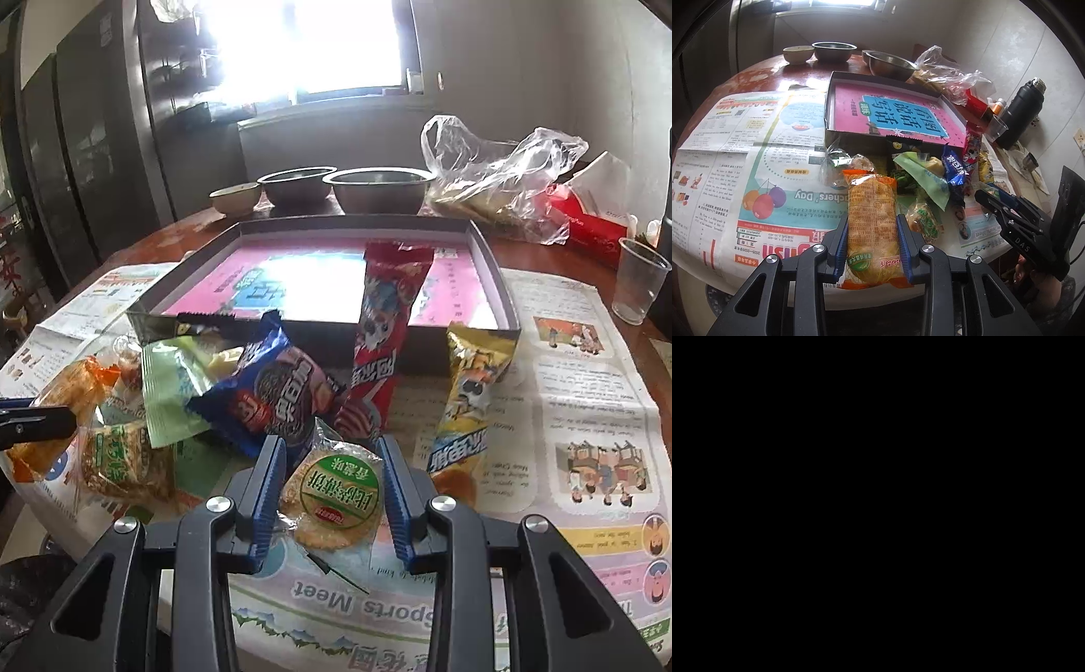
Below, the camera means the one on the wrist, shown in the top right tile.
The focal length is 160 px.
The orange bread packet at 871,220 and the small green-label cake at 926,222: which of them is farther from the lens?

The small green-label cake.

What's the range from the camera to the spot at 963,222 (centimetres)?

19.8 centimetres.

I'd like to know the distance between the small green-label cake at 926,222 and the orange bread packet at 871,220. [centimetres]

7.0 centimetres.

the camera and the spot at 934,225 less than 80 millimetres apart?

No.

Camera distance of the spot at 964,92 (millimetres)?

415 millimetres.

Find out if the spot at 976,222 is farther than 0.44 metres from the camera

No.

